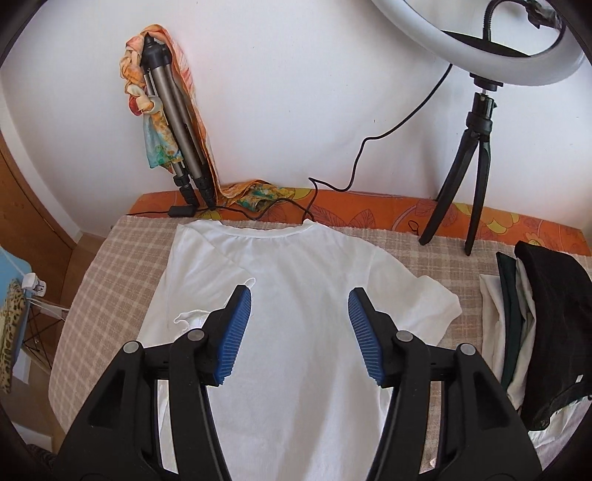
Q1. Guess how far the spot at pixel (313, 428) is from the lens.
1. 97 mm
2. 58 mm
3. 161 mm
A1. 3

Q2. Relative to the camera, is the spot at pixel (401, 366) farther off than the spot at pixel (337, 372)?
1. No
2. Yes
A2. 1

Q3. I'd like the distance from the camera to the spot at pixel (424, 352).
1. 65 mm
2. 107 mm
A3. 1

